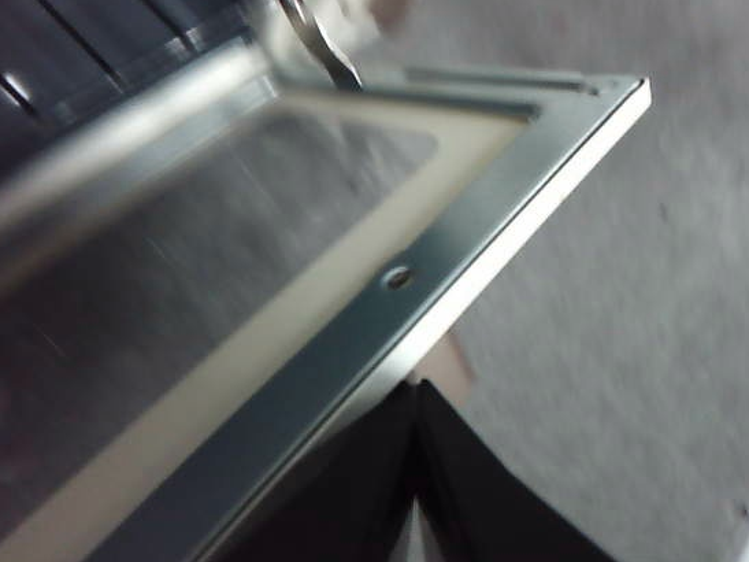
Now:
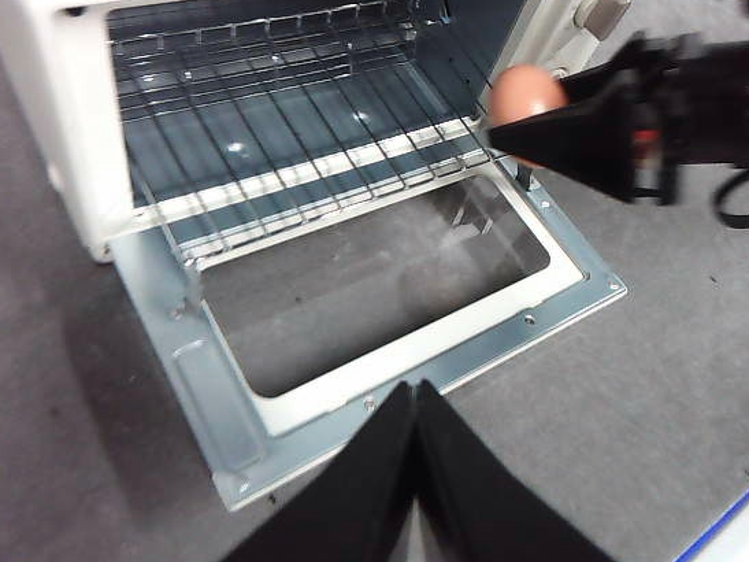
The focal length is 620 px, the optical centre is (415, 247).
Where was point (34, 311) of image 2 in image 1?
out of view
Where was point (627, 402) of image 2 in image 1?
[580, 468]
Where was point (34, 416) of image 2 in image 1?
out of view
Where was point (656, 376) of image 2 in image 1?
[612, 406]
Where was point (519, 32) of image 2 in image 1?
out of view
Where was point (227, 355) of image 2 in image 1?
out of view
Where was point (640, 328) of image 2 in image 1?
[580, 333]
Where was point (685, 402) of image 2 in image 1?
[654, 432]
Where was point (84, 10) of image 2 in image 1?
out of view
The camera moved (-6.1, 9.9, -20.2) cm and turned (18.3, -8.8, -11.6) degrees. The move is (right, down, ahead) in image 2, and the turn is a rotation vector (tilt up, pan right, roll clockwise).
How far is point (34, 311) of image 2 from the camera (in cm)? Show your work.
Same point in image 1: out of view, so can't triangulate
Depth ≈ 35.3 cm
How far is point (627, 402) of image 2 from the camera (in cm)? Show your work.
Same point in image 1: (580, 468)
Lens distortion: small
Corrected for the turn = (580, 468) rotated by (-18.3, 8.8, 11.6) degrees = (649, 803)
Disparity in y = 803 − 402 = 401 px
Pixels from centre = 803 − 247 = 556 px
Depth = (focal length × move down − pixels from centre × move ahead) / disparity = (620 × 9.9 − 556 × (-20.2)) / 401 = (6138 − (-11231.2)) / 401 = 17369.2 / 401 = 43.3 cm
